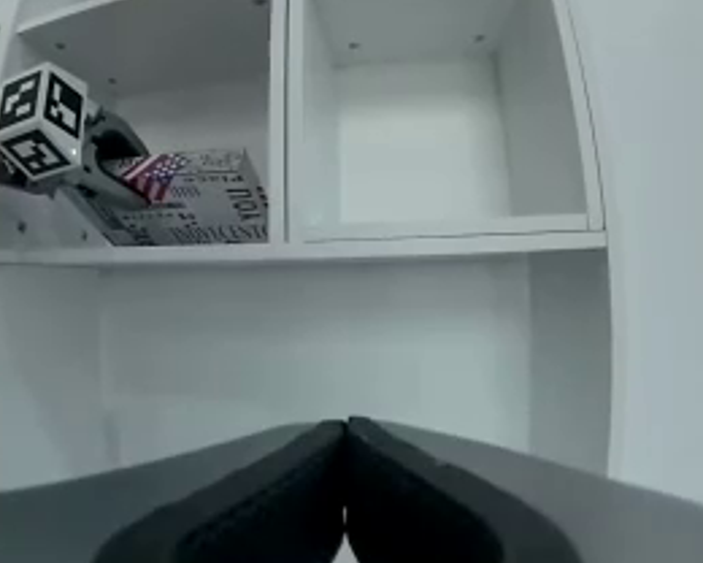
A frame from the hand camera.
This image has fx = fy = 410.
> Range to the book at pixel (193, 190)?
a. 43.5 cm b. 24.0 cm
a.
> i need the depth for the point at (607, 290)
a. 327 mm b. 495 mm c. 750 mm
a.
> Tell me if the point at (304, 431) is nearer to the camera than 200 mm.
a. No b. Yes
b.
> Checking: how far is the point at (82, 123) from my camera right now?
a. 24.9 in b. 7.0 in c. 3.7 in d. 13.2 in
d.
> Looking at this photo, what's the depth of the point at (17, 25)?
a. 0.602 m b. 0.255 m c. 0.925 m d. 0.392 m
d.
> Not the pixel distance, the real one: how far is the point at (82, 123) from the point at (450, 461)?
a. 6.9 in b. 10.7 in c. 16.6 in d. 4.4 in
c.
